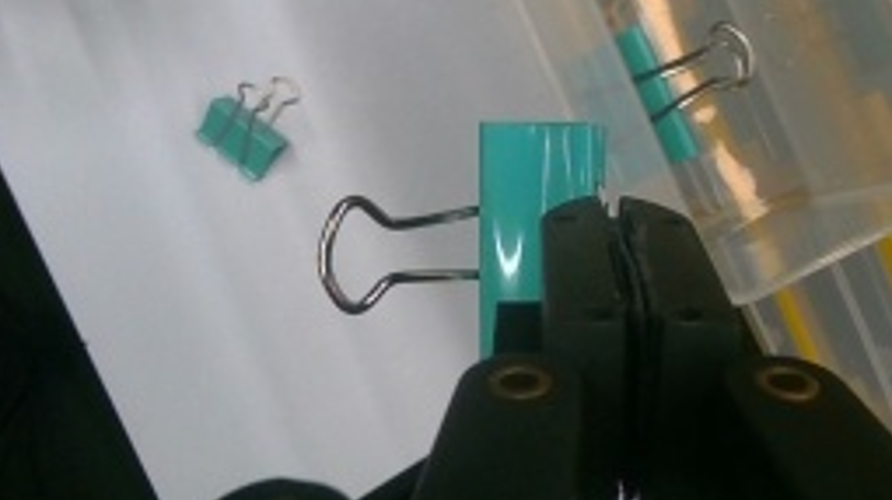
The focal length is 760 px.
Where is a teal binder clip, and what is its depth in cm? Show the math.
Pixel: (243, 134)
Endpoints: (225, 156), (285, 79)
Size in the image = √((285 − 225)² + (156 − 79)²) = 98 px
True size ≈ 5.5 cm
Distance from the camera = focal length × true size / size in the image = 760 × 5.5 / 98 = 42.7 cm
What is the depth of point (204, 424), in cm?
41.6
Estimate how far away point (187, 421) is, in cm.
41.5
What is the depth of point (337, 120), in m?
0.434
